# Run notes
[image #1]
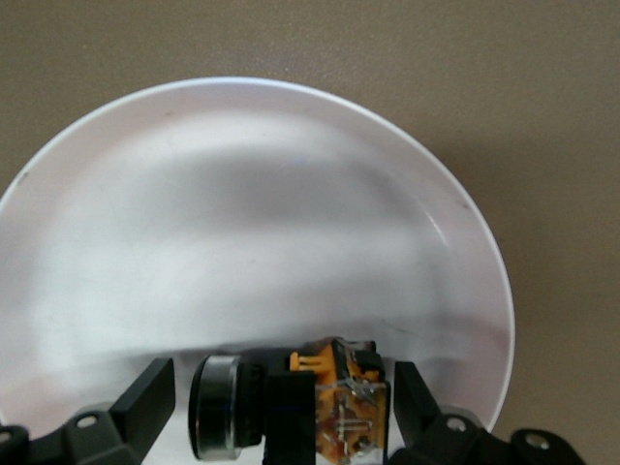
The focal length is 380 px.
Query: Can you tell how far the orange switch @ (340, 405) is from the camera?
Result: Roughly 124 mm
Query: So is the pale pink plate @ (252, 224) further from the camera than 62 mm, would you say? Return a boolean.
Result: True
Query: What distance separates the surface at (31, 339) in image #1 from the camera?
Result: Roughly 140 mm
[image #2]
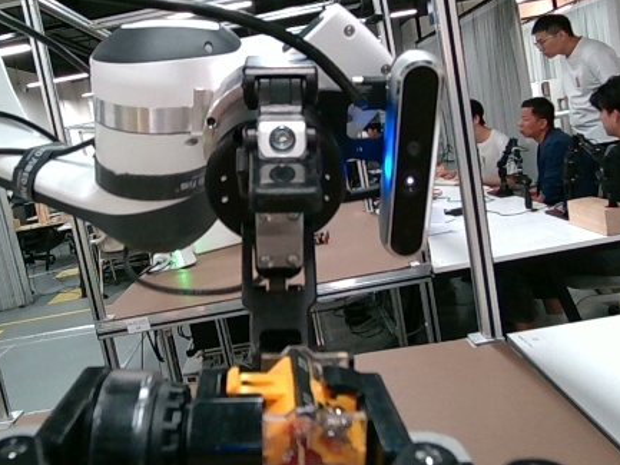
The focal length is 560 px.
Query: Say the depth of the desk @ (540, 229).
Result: Roughly 2232 mm
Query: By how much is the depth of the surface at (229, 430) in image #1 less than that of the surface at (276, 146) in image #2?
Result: 110 mm
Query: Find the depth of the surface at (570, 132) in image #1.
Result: Roughly 130 mm
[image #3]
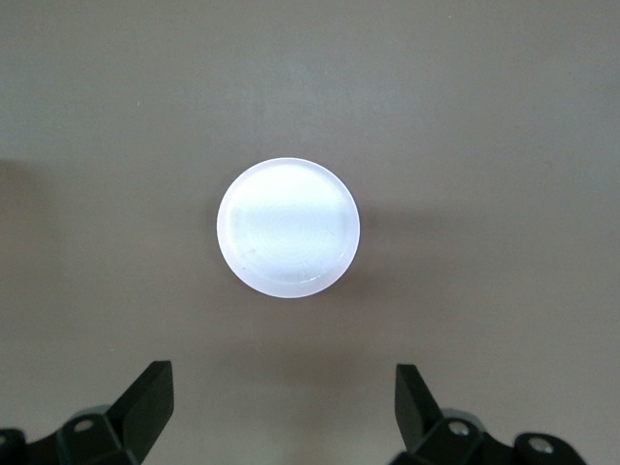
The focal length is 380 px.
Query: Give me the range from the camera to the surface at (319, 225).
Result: Roughly 507 mm
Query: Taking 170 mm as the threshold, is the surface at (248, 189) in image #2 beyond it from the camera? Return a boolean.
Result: True
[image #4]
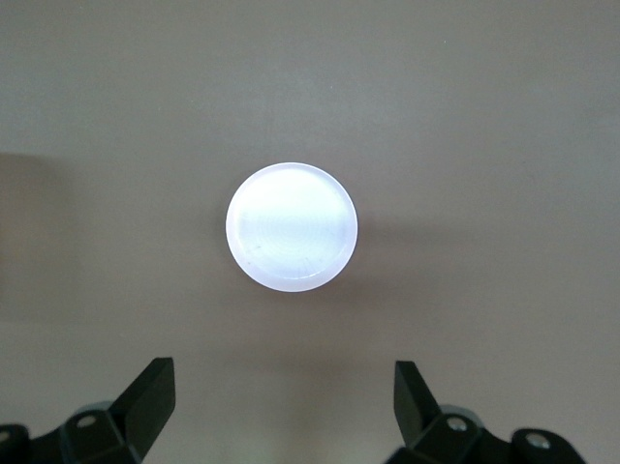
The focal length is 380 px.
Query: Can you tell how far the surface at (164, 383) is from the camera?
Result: Roughly 140 mm
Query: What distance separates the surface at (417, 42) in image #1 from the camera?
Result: Roughly 123 mm
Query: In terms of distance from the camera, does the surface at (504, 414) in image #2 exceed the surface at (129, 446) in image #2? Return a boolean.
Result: True
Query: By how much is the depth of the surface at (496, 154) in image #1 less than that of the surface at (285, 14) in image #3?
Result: 328 mm
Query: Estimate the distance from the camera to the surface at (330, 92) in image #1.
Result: Roughly 128 mm
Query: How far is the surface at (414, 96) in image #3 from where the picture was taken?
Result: Roughly 473 mm
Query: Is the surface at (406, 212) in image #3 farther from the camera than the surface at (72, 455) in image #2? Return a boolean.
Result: True
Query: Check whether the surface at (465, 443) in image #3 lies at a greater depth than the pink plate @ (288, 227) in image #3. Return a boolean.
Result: False
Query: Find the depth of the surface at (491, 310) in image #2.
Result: Roughly 1288 mm
